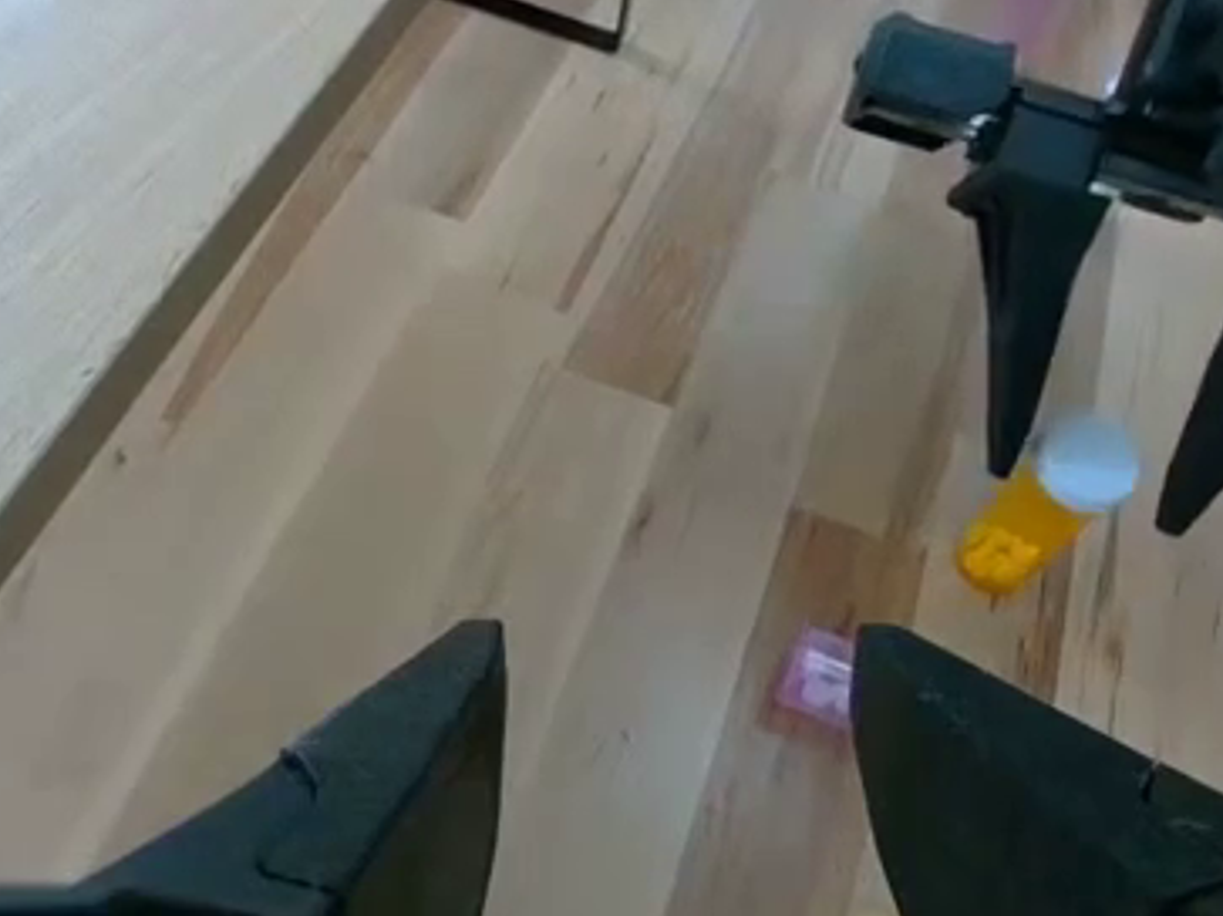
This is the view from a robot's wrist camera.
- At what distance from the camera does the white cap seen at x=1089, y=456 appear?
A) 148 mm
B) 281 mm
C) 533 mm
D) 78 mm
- B)
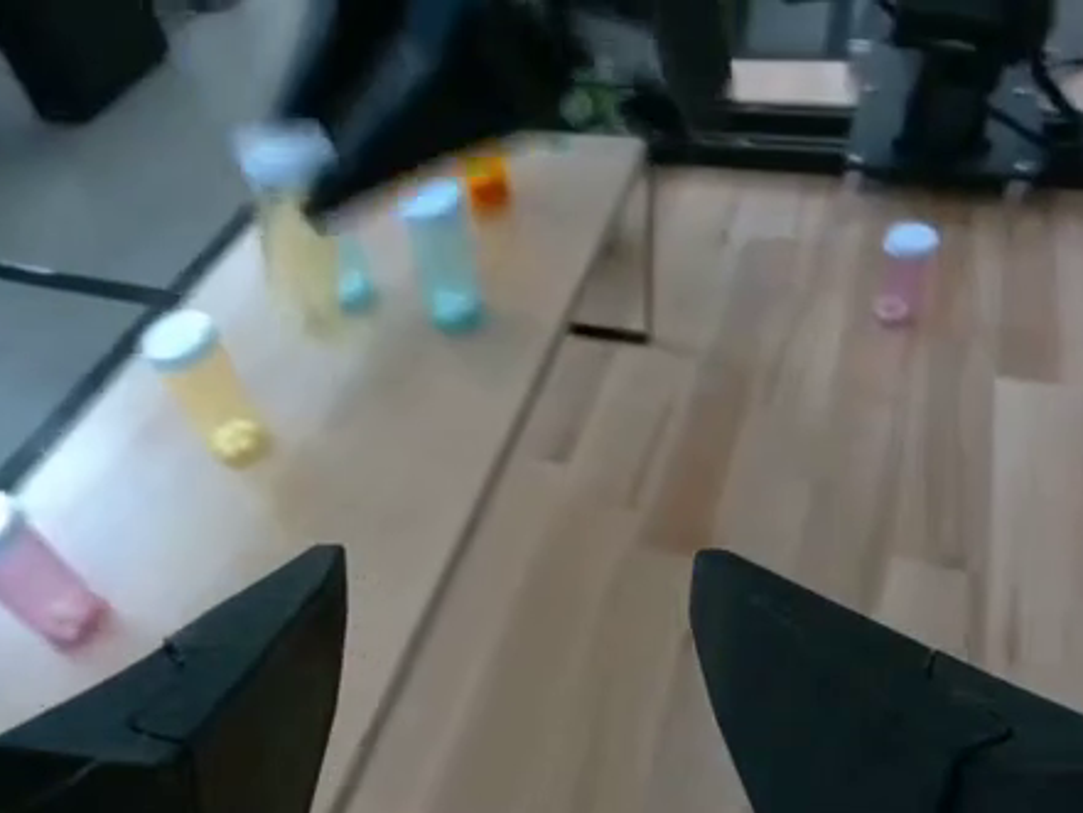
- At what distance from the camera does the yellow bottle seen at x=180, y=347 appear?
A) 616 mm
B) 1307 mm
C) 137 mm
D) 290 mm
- D)
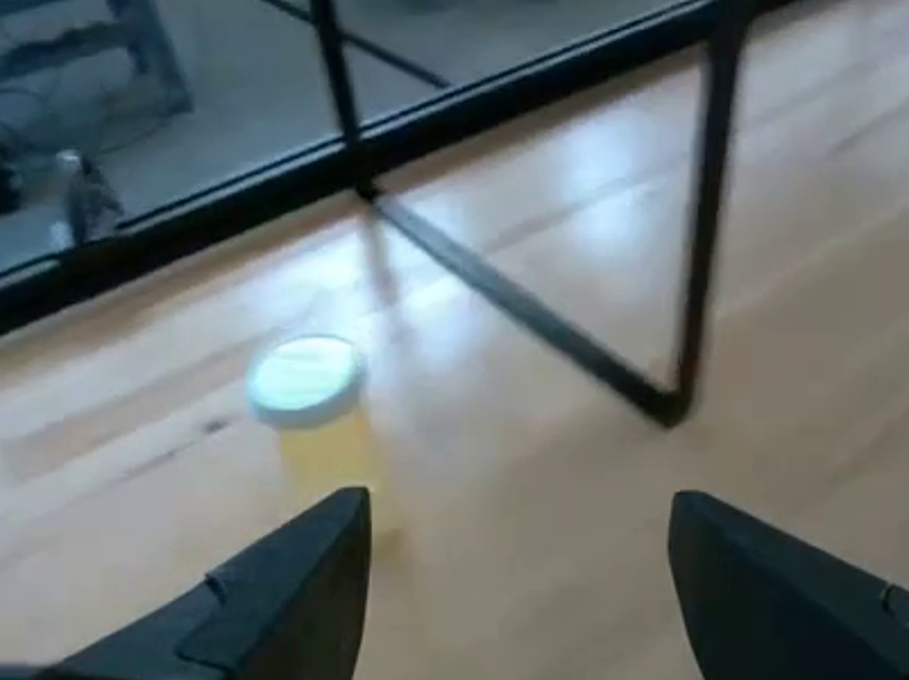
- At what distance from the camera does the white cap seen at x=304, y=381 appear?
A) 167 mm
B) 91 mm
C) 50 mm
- A)
